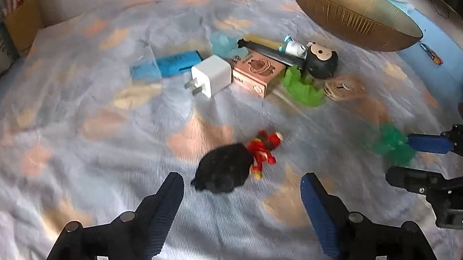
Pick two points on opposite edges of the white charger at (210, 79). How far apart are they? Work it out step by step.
Actual span ≈ 3.2 cm
Edges: (198, 63), (218, 91)
Span in pixels = √((218 - 198)² + (91 - 63)²) = 34 px
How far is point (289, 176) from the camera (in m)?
0.148
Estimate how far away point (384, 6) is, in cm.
31.2
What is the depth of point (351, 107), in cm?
19.5
